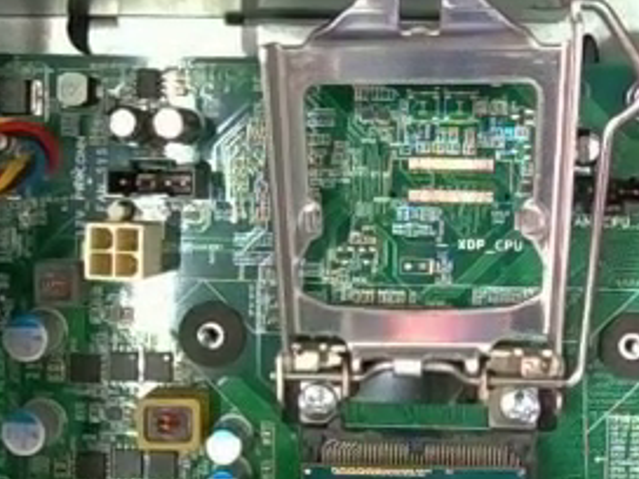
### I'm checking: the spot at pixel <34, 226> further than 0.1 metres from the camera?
yes

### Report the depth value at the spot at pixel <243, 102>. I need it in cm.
16.6 centimetres

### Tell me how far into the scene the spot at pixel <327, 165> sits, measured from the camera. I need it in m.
0.165 metres

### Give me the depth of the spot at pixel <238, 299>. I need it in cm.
16.8 centimetres

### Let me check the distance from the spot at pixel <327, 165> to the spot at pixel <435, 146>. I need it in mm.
19 millimetres

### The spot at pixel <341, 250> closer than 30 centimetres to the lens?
yes

